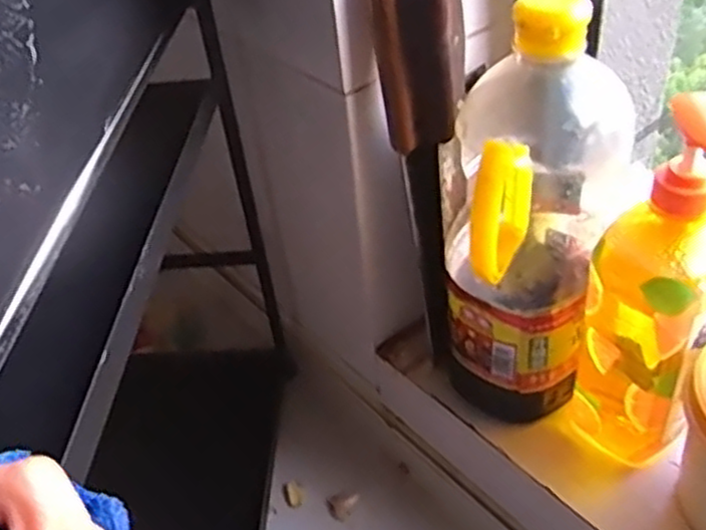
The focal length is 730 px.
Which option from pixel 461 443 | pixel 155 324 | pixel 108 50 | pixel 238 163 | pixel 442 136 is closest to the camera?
pixel 108 50

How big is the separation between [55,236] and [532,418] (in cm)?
37.2

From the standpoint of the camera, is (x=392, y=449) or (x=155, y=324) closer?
(x=392, y=449)

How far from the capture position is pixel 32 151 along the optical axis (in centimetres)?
31.8

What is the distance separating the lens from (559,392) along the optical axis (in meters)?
0.538

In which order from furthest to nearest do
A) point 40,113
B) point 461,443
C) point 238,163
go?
point 461,443
point 238,163
point 40,113

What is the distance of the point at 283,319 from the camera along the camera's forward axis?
2.410 ft

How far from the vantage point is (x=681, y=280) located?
40.7 centimetres

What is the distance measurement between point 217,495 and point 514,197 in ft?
1.201

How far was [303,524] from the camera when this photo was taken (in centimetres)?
64.5

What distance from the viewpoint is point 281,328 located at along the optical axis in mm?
736

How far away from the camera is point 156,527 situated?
61.7 centimetres

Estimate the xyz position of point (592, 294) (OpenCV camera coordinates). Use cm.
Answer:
(15.0, 1.8, 45.4)

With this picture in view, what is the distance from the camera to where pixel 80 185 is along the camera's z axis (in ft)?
1.177

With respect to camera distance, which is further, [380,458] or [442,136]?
[380,458]

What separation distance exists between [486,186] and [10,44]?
0.260 metres

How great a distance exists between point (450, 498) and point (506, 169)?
0.339 metres

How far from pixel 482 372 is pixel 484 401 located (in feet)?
0.162

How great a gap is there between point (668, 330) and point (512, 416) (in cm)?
16.7

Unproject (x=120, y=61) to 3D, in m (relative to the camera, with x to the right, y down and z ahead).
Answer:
(-0.132, -0.115, 0.418)

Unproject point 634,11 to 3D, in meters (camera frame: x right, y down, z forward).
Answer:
(0.258, -0.232, 0.666)

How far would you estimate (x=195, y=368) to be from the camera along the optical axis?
712 millimetres

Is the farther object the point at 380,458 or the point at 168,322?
the point at 168,322
